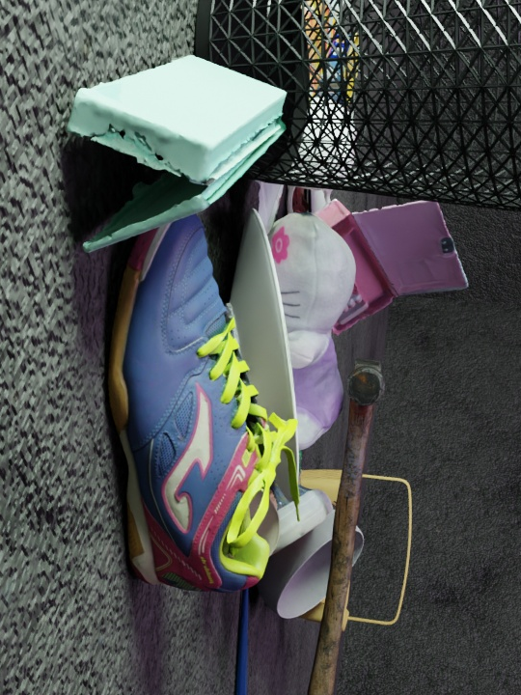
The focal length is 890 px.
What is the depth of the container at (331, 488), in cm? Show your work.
Edges: (365, 473), (365, 623)
True span ~ 18.8 cm
Apparent span = 623 - 473 = 150 px
Distance = focal length * true span / apparent span = 890 * 18.8 / 150 = 111.5 cm
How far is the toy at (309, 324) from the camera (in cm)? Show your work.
Edges: (293, 212), (323, 434)
True span ~ 20.0 cm
Apparent span = sqrt((323 - 293)**2 + (434 - 212)**2) = 224 px
Distance = focal length * true span / apparent span = 890 * 20.0 / 224 = 79.5 cm
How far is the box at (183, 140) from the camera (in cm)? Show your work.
Edges: (84, 249), (285, 93)
True span ~ 13.5 cm
Apparent span = sqrt((285 - 84)**2 + (249 - 93)**2) = 254 px
Distance = focal length * true span / apparent span = 890 * 13.5 / 254 = 47.3 cm
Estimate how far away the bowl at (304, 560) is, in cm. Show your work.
Edges: (357, 527), (280, 616)
True span ~ 13.4 cm
Apparent span = sqrt((357 - 280)**2 + (616 - 527)**2) = 118 px
Distance = focal length * true span / apparent span = 890 * 13.4 / 118 = 101.1 cm
